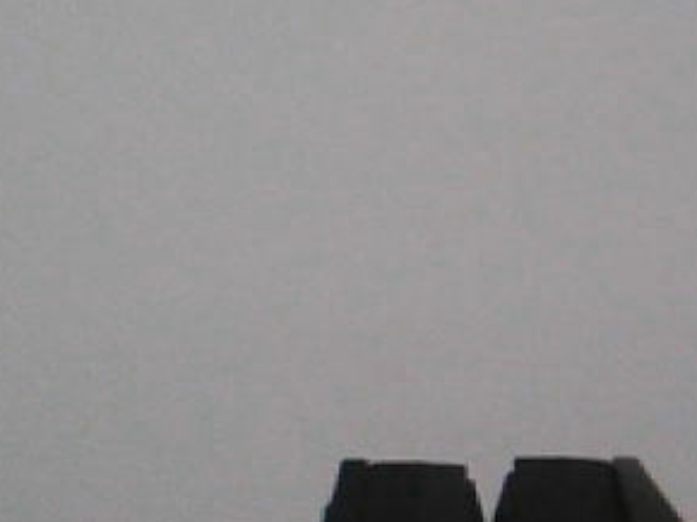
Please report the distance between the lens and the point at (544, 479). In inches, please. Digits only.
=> 4.3
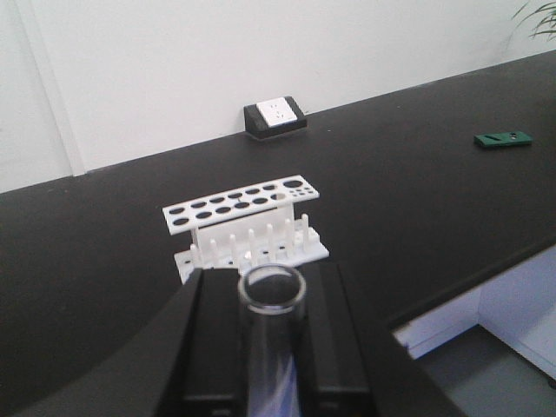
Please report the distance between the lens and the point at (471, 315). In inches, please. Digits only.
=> 56.3
